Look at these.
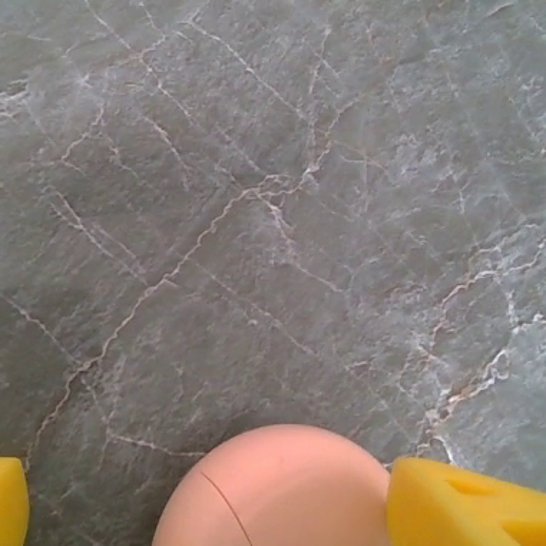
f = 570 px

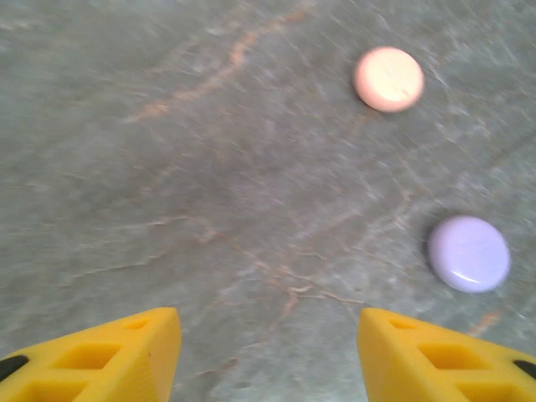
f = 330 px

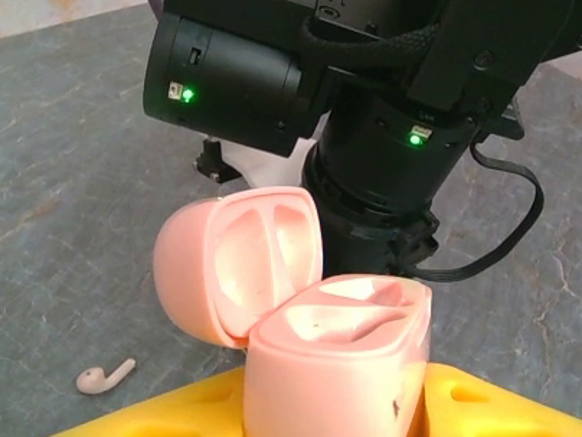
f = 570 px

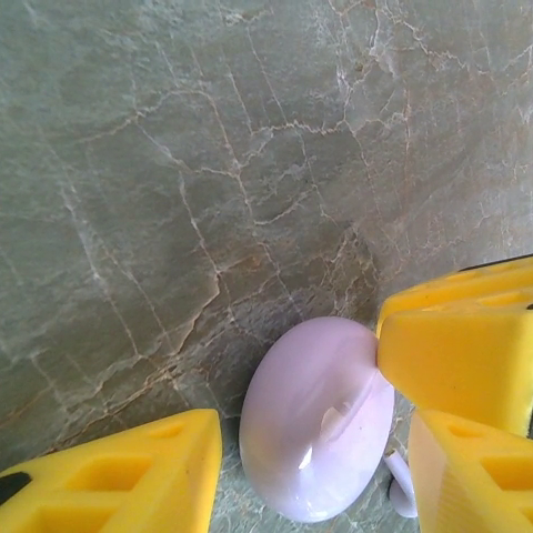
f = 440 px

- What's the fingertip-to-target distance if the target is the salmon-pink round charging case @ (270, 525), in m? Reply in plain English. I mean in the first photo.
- The salmon-pink round charging case @ (270, 525) is located 0.012 metres from the end effector's fingertips.
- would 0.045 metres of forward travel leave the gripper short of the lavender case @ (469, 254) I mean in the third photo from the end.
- yes
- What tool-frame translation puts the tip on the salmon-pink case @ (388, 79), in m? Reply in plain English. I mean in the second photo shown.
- I can touch the salmon-pink case @ (388, 79) with my fingertips by moving 0.084 metres to the right, 0.049 metres up and 0.180 metres forward.
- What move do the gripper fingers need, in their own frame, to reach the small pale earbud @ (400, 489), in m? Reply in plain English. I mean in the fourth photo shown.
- Seen from the gripper's frame, the fingertips reach the small pale earbud @ (400, 489) by moving 0.032 metres to the right, 0.071 metres down and 0.040 metres forward.
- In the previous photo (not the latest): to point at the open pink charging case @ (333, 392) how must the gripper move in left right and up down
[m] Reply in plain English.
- To aim the arm at the open pink charging case @ (333, 392), jog it 0.001 metres to the left and 0.023 metres up.
